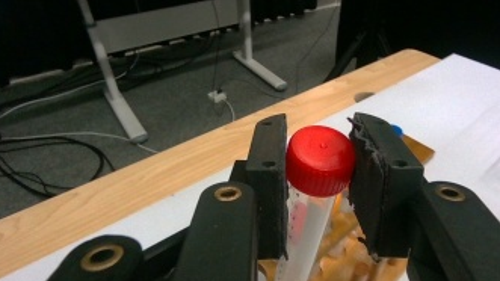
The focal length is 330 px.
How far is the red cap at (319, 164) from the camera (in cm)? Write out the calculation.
Actual size ≈ 2.1 cm
Opposite edges: (314, 196), (325, 127)
Size in the image = √((325 - 314)² + (196 - 127)²) = 70 px
Depth = focal length × actual size / size in the image = 330 × 2.1 / 70 = 9.9 cm
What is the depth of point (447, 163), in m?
0.41
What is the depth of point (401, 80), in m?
0.61
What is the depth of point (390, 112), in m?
0.49
